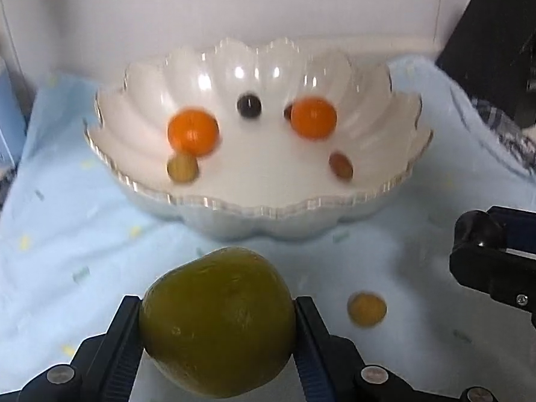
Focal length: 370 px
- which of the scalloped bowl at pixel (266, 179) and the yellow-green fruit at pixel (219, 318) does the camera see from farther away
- The scalloped bowl, I'd say.
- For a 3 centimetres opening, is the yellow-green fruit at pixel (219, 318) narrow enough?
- no
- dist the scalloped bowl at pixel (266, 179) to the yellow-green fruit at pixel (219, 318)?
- That's roughly 9.0 inches.
